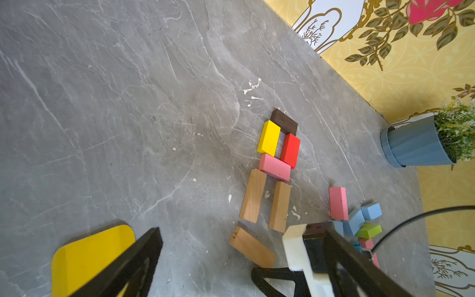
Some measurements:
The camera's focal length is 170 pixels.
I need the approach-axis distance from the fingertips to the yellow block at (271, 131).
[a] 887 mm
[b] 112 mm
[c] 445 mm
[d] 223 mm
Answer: d
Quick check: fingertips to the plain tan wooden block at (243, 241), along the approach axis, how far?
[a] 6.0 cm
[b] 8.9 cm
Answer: b
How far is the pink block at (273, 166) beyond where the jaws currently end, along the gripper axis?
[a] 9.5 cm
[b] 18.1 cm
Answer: b
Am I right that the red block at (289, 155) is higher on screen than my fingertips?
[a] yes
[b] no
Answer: a
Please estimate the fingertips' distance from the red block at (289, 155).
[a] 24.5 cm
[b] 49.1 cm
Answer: a
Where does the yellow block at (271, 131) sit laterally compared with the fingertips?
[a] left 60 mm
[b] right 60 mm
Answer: b
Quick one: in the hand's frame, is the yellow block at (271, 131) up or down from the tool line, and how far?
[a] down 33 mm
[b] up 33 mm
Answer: a
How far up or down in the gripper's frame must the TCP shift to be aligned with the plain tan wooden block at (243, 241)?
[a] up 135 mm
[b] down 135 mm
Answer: b
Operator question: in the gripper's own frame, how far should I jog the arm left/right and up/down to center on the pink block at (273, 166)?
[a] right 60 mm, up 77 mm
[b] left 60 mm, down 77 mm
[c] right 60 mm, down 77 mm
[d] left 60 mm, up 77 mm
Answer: c
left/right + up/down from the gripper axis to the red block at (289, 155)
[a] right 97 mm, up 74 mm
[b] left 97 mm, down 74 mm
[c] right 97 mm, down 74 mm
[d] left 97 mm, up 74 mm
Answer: c
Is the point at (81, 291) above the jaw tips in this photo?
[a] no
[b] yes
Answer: a
